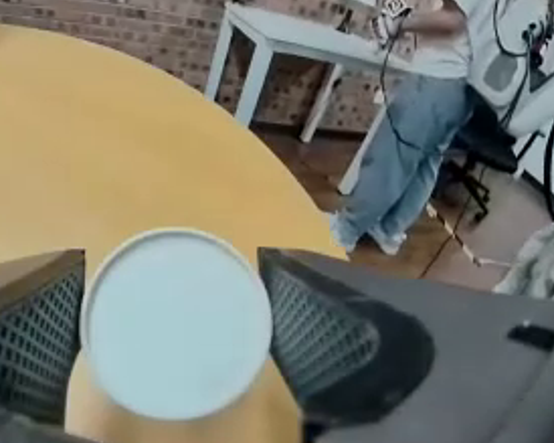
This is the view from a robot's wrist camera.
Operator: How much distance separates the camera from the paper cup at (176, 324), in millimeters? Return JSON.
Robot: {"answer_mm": 90}
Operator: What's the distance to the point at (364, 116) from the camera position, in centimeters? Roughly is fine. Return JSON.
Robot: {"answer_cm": 226}
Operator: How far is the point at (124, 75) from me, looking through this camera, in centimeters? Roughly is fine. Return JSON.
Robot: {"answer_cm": 37}
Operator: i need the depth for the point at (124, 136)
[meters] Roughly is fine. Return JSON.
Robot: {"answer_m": 0.27}
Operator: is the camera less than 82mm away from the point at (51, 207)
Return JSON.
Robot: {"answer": false}
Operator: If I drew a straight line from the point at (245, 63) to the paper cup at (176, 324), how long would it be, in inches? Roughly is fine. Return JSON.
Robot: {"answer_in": 67}
